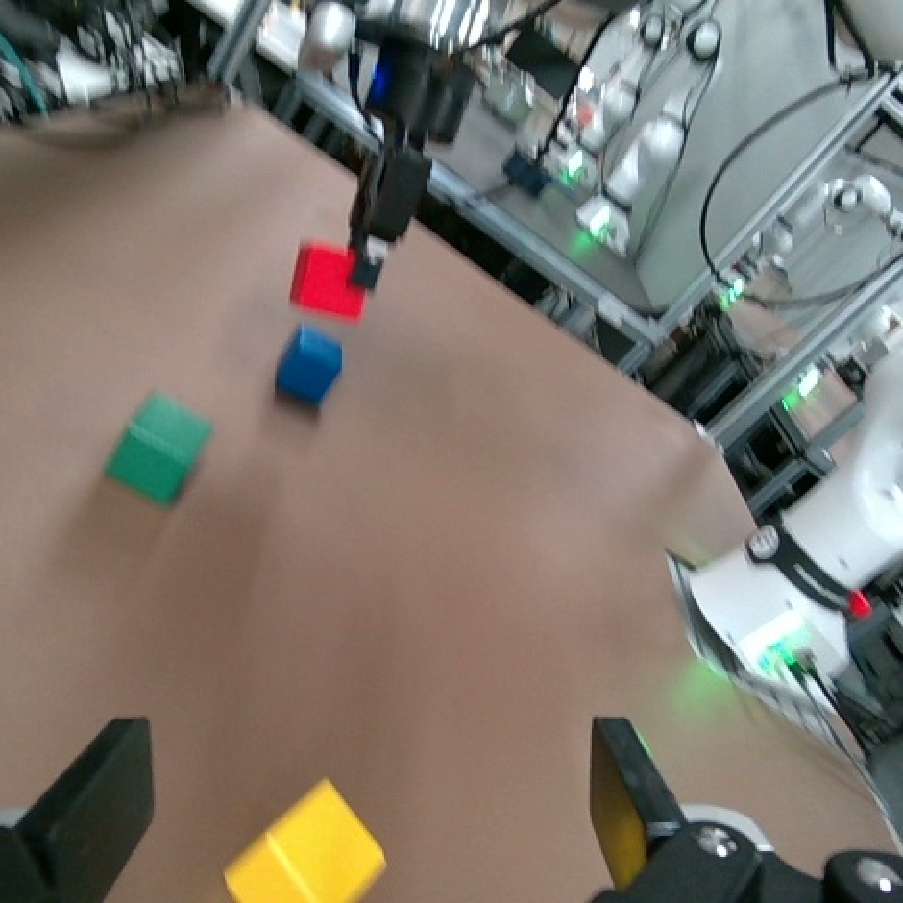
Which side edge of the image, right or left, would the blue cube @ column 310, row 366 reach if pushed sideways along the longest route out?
Right
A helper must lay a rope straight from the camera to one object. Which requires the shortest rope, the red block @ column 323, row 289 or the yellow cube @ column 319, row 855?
The yellow cube
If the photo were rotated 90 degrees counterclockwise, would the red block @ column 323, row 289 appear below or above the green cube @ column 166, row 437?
Above
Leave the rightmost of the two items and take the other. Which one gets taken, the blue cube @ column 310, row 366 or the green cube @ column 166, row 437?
The green cube
